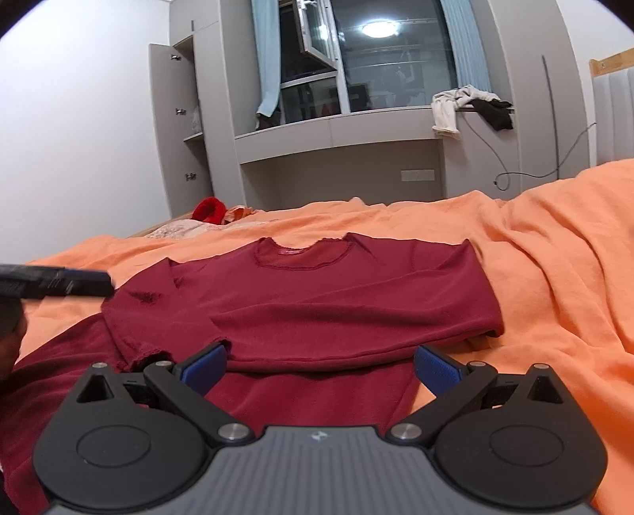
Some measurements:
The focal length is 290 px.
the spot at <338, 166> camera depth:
87.3 in
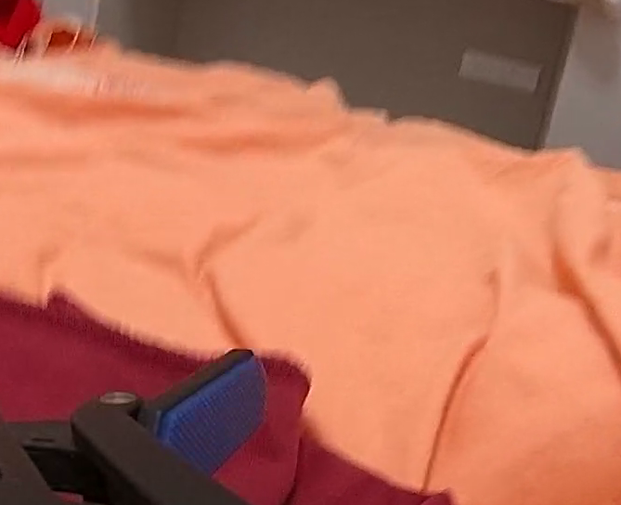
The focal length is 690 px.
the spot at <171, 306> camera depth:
13.4 in
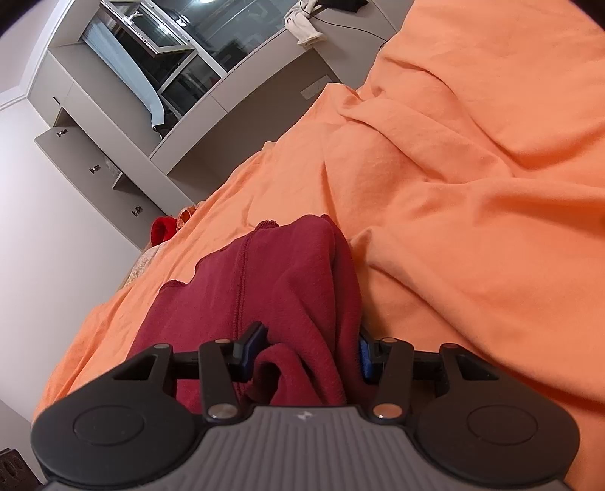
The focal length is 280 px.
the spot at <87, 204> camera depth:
67.9 in
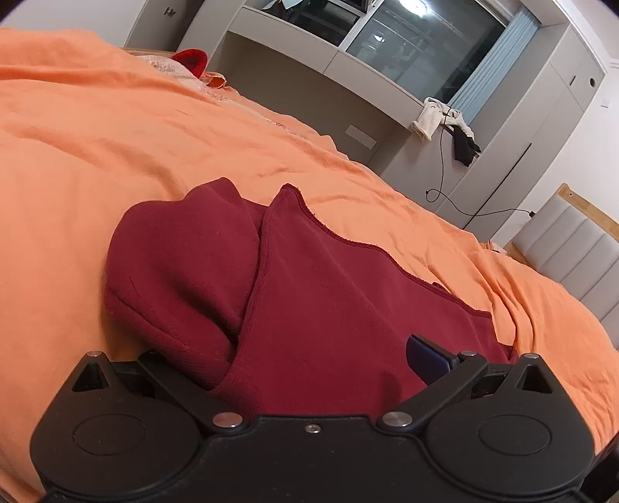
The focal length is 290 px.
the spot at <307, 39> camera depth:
52.9 in
